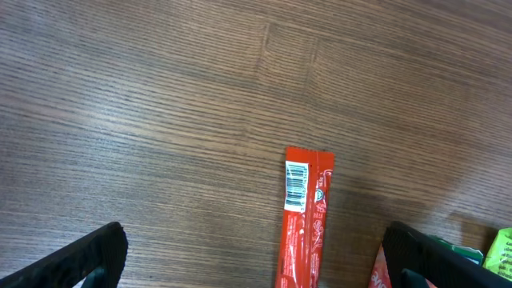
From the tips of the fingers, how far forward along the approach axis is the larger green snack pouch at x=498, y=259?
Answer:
64 mm
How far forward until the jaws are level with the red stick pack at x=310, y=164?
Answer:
83 mm
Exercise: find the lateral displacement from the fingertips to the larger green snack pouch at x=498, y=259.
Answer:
right 180 mm
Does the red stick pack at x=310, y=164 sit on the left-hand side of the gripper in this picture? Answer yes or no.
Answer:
no
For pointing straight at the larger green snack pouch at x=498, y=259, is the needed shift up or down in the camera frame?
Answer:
down
